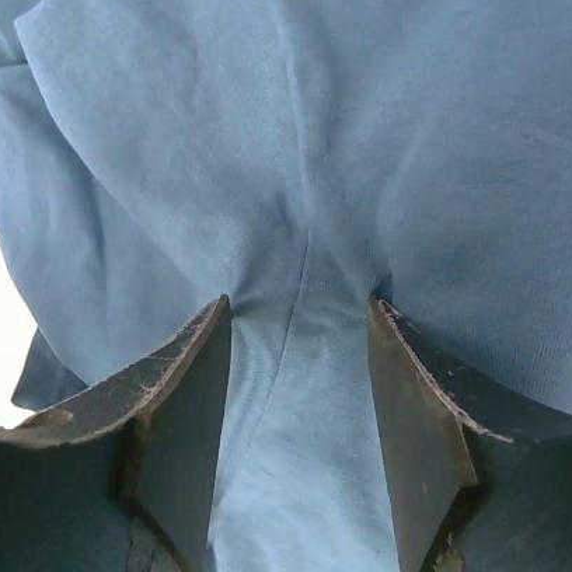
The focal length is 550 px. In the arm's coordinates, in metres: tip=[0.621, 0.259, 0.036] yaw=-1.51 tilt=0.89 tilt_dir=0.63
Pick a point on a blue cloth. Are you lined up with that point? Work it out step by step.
Blue cloth: at (300, 108)
Spot straight below the gripper: (299, 313)
Offset right in the image ≈ 0.004 m
Offset up in the image ≈ 0.054 m
Image right, in the arm's axes = (cos(yaw), sin(yaw)) = (cos(-1.51), sin(-1.51)) = (0.061, -0.998)
Image up, in the arm's axes = (-sin(yaw), cos(yaw)) = (0.998, 0.061)
Move = offset right · image right + offset up · image up = 0.004 · (0.061, -0.998) + 0.054 · (0.998, 0.061) = (0.054, -0.001) m
Target = tip + move = (0.621, 0.259) + (0.054, -0.001) = (0.675, 0.258) m
Distance to move = √(0.054² + (-0.001)²) = 0.054 m
Lined up (within 0.02 m)? 0.054 ≥ 0.02, so no
